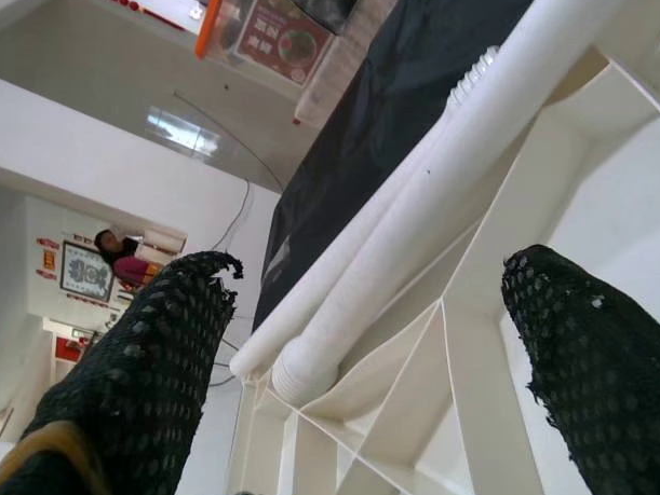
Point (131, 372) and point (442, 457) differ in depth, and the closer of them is point (131, 372).
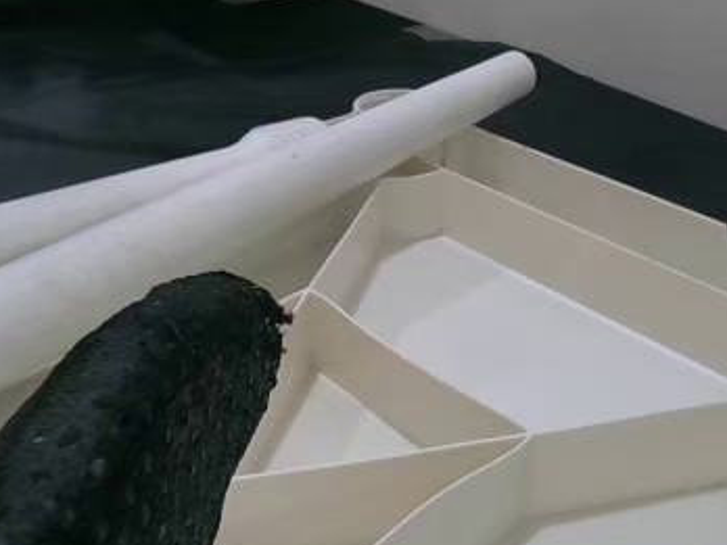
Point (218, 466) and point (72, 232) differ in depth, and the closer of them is point (218, 466).
